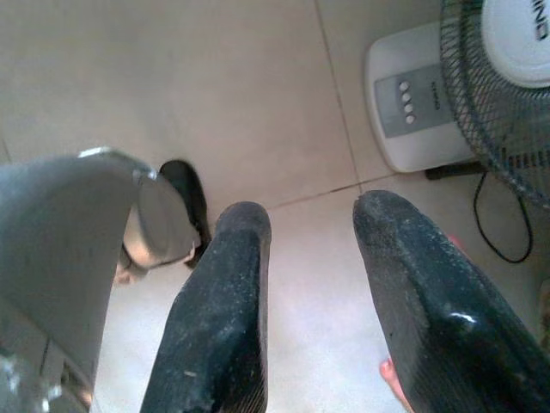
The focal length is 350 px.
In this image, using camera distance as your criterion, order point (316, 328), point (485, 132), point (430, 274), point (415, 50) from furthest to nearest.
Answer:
1. point (316, 328)
2. point (415, 50)
3. point (485, 132)
4. point (430, 274)

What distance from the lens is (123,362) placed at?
621mm

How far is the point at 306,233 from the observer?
0.64m

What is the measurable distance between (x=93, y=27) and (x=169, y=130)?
0.21m

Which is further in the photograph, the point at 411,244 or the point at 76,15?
the point at 76,15

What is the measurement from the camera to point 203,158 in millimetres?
618

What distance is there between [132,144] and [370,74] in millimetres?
431

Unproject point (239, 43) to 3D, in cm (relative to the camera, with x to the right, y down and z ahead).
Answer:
(-6.2, -27.5, 59.9)

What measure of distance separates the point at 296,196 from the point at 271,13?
324 millimetres

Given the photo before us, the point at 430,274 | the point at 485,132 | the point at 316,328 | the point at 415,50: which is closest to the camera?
the point at 430,274

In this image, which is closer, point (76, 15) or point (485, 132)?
point (485, 132)

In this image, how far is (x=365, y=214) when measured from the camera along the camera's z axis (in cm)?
8.7

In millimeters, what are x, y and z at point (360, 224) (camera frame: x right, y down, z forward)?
(23, 6, 91)

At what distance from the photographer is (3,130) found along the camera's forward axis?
59.1 centimetres

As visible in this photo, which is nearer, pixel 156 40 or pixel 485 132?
pixel 485 132

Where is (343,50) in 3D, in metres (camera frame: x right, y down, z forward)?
(0.121, -0.267, 0.608)

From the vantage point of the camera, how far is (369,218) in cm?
8.5

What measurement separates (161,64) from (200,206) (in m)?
0.25

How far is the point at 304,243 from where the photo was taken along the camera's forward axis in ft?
2.11

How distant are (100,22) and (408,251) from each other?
2.241 ft

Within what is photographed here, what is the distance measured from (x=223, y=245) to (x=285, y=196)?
0.56m

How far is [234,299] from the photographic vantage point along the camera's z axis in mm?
57

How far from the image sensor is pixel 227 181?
625 mm
